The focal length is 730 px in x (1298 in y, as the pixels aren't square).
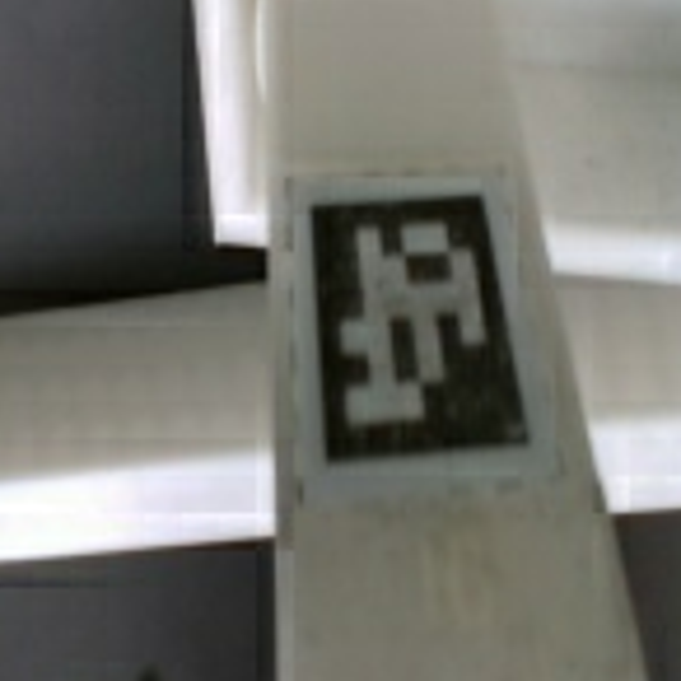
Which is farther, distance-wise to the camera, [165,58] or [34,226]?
[34,226]

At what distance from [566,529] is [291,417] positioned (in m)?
0.027

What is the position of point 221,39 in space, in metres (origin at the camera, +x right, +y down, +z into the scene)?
(-0.019, -0.027, 0.117)

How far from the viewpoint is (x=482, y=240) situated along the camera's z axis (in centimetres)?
8.2

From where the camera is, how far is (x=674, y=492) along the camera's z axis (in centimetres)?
16.3

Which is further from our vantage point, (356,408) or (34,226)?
(34,226)

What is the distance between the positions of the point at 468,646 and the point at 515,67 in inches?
3.83

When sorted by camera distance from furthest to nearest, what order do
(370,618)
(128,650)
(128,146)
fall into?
1. (128,650)
2. (128,146)
3. (370,618)

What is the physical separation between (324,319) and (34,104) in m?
0.112

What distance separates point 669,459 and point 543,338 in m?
0.096

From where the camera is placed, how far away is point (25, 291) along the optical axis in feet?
0.625

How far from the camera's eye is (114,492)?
0.175 meters

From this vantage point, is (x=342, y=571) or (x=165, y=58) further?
(x=165, y=58)

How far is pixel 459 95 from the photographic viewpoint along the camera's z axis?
0.091 metres

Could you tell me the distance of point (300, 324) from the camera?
76 mm

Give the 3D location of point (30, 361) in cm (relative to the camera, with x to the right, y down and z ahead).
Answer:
(-7.9, 0.3, 18.8)

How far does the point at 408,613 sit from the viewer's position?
6.4 centimetres

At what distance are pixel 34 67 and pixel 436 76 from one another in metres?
0.102

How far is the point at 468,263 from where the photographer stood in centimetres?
8.0

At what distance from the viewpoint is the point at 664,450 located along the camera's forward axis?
0.516 ft

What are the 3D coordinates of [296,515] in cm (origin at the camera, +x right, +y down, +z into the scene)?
(-0.4, 0.9, 6.8)

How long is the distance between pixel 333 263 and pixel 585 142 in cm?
7.8

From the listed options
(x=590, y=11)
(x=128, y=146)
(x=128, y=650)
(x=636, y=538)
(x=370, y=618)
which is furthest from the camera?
(x=128, y=650)
